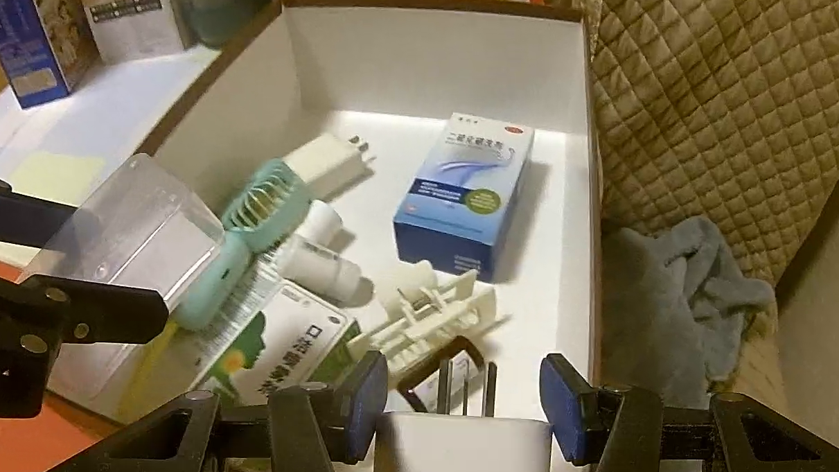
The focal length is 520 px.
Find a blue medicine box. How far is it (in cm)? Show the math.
Location: (456, 209)
Opposite edges: (414, 179), (513, 207)
Span in the image = sqrt((513 - 414)^2 + (207 - 179)^2) = 103 px
True span: about 6.8 cm
Distance = focal length * true span / span in the image = 520 * 6.8 / 103 = 34.3 cm
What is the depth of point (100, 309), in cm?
11.9
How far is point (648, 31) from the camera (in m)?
0.502
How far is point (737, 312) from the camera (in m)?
0.600
